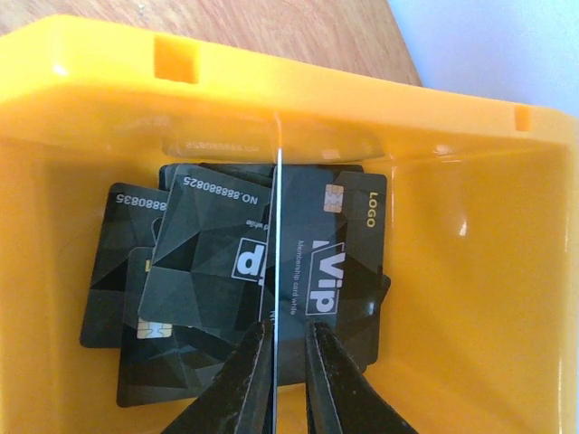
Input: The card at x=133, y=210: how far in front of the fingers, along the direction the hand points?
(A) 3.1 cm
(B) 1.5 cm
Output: (A)
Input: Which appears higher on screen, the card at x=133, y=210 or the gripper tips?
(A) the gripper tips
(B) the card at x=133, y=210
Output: (B)
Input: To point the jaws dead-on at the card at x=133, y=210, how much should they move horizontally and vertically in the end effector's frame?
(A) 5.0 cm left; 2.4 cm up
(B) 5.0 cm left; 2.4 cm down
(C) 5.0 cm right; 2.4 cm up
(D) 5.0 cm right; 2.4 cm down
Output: (A)
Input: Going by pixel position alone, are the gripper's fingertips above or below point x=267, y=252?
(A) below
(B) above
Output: (A)
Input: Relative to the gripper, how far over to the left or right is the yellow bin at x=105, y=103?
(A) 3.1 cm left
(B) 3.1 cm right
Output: (A)
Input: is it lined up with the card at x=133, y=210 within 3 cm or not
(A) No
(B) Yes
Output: (A)
